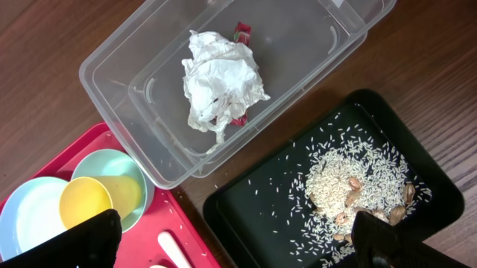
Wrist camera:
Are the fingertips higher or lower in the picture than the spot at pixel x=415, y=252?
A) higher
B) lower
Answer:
A) higher
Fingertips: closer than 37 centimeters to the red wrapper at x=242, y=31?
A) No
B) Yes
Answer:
B) Yes
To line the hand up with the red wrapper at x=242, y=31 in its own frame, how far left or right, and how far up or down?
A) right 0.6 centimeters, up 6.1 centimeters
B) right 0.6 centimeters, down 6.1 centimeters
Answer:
A) right 0.6 centimeters, up 6.1 centimeters
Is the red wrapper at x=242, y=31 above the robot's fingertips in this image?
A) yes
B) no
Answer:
A) yes
